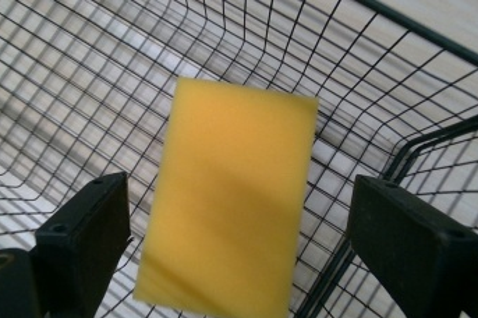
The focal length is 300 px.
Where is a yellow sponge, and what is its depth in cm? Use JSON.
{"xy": [220, 244], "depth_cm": 12.9}
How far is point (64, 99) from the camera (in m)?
0.186
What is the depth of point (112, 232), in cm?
8.1
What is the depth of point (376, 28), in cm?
17.6
